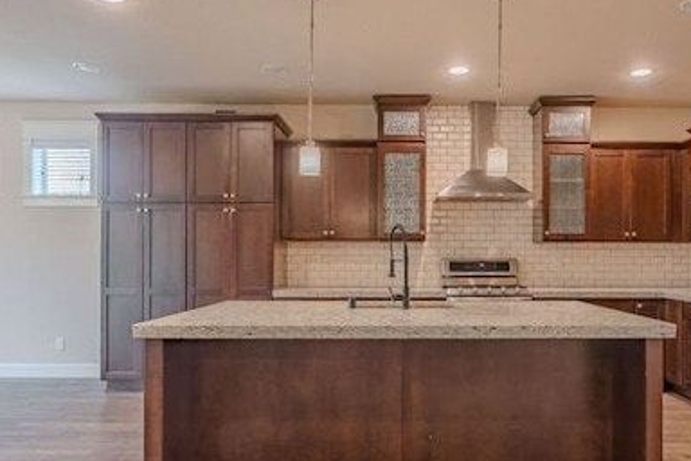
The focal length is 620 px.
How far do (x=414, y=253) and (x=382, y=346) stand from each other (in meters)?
2.96

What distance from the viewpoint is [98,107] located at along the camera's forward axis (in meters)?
6.49

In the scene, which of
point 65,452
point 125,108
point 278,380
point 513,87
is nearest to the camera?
point 278,380

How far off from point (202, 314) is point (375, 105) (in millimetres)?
3418

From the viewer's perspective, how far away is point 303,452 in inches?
124

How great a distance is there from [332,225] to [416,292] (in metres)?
1.01

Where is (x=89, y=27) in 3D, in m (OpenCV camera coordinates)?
(-1.65, -1.32, 4.34)

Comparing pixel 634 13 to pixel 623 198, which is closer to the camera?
pixel 634 13

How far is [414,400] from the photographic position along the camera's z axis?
308 cm

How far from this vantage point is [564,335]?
2.55 meters

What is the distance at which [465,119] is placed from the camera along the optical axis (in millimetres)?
5990

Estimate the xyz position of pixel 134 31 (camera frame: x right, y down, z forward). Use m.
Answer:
(-1.37, -1.31, 4.36)

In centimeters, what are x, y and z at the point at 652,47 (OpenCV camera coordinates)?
(218, -130, 420)

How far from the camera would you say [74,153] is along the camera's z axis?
21.4ft

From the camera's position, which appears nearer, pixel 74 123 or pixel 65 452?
pixel 65 452

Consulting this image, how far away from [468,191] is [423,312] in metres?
1.33

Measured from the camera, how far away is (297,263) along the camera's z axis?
617cm

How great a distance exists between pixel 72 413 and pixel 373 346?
3.06 meters

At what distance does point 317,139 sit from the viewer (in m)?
6.12

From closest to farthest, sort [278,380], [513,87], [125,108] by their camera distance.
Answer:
1. [278,380]
2. [513,87]
3. [125,108]

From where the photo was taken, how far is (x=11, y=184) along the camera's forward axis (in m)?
6.56

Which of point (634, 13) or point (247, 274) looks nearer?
point (634, 13)

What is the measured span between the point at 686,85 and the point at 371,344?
3.91 m
